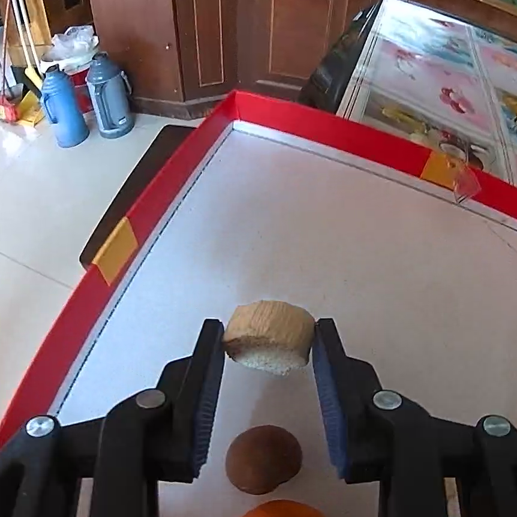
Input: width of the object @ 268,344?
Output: A grasp on the object @ 268,344 requires a jaw opening of about 0.026 meters.
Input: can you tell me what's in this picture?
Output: a black two-fingered gripper is working over a white surface with a red border, with a tiled floor and wooden cabinets in the background.
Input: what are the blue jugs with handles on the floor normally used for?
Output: they're normally used for holding and pouring drinks or hot water.
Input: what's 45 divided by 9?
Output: it's 5
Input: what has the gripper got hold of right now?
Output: a tan round piece with a pale underside
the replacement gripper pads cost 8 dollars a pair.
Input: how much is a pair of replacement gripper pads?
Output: 8 dollars
